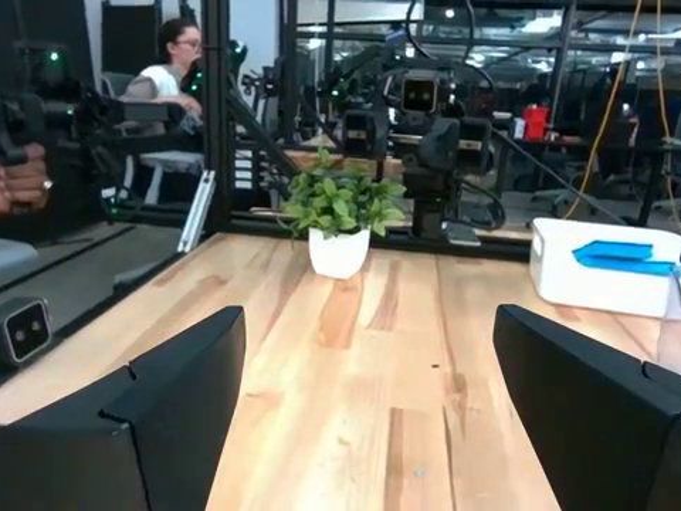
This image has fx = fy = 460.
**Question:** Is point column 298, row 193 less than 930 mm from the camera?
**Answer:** Yes

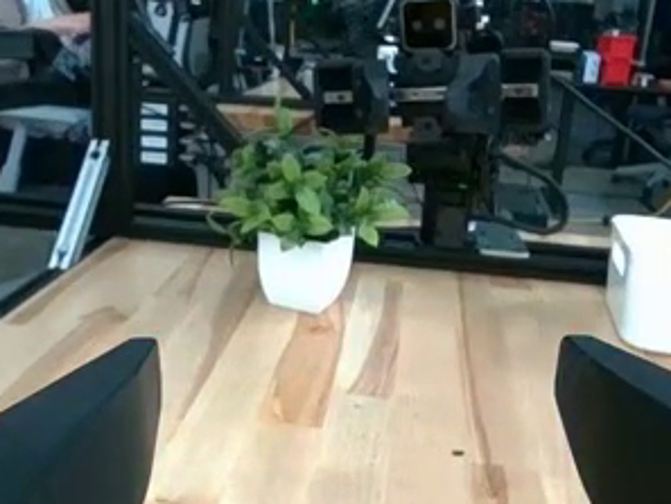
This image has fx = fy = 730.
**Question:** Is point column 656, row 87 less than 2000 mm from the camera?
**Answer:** No

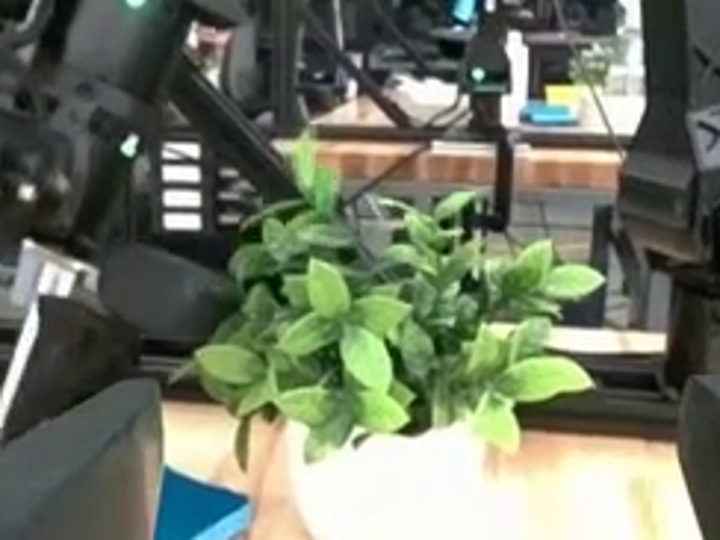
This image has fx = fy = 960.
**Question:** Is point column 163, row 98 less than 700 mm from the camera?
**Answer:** Yes

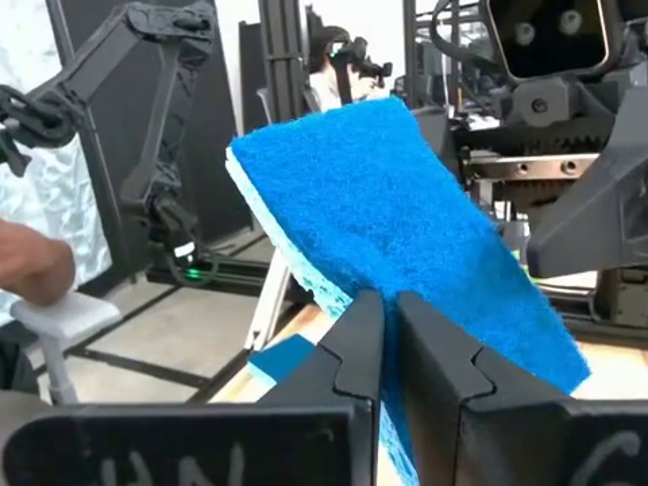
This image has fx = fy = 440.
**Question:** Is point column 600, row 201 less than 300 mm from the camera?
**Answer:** Yes

